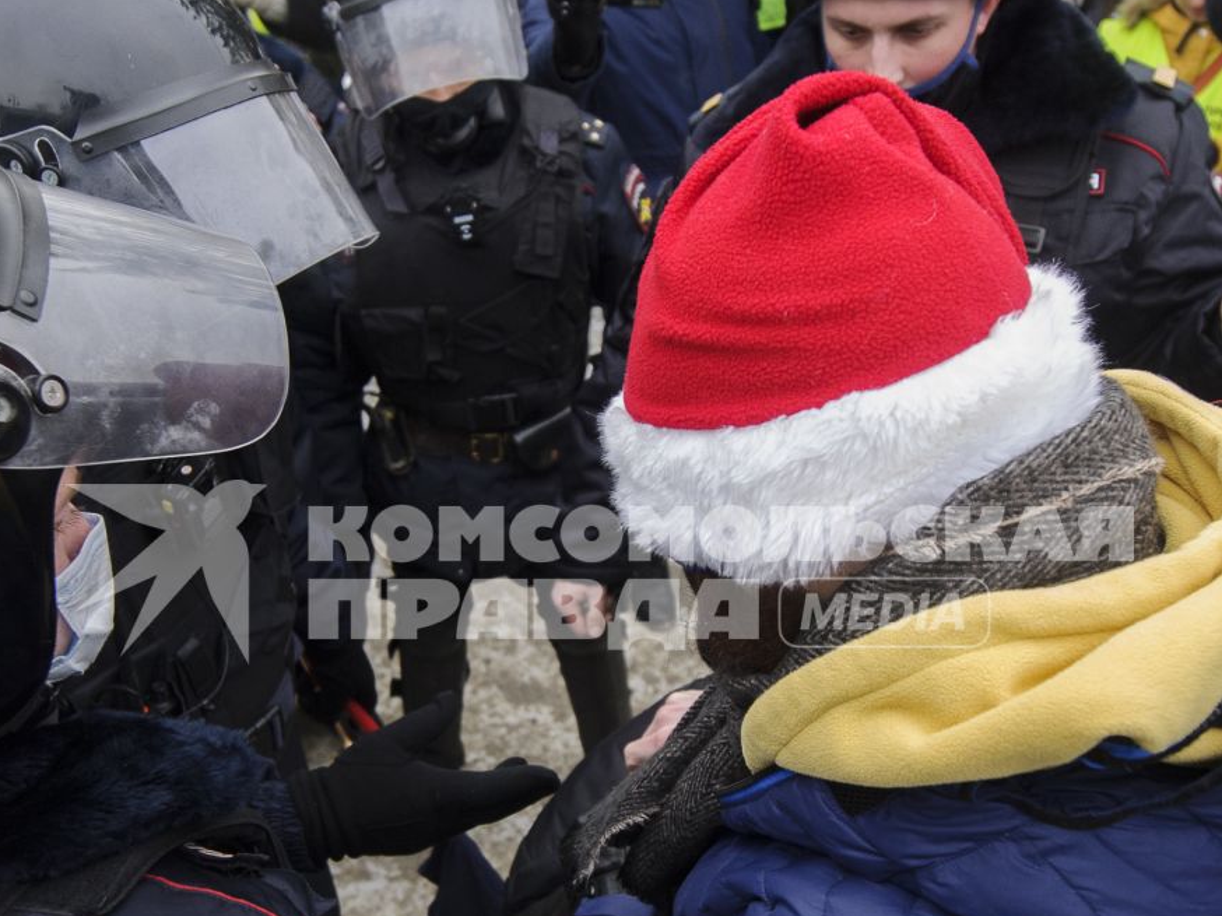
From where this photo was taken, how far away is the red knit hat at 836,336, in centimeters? 64.0
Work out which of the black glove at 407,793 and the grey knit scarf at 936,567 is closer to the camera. grey knit scarf
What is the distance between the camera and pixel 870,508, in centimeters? 65.4
